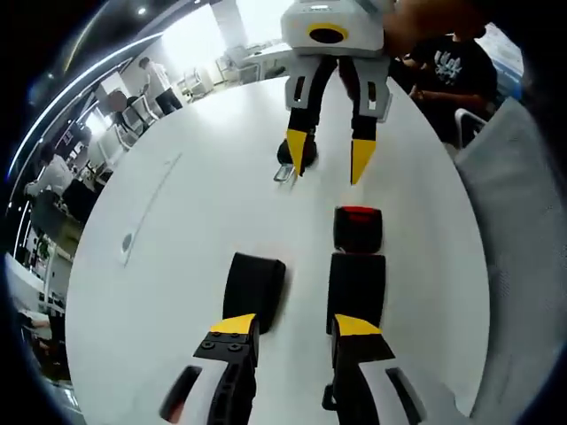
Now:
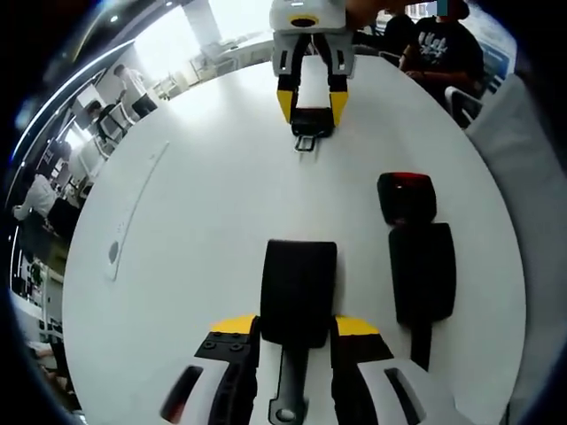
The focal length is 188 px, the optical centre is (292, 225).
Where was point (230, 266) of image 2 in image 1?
[214, 265]
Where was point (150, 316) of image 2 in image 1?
[150, 295]
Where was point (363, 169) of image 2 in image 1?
[330, 199]
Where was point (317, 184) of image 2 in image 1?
[288, 209]
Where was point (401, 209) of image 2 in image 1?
[346, 238]
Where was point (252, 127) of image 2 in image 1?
[250, 149]
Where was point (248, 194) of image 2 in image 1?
[236, 211]
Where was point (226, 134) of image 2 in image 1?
[229, 153]
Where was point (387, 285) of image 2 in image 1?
[325, 299]
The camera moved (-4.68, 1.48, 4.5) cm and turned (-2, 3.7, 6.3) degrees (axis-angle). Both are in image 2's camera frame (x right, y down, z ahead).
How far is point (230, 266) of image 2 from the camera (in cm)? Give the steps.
Same point in image 1: (214, 265)
Lens distortion: too large to triangulate
Depth ~ 16.0 cm
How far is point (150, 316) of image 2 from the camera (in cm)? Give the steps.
Same point in image 1: (150, 295)
Lens distortion: too large to triangulate
Depth ~ 14.9 cm
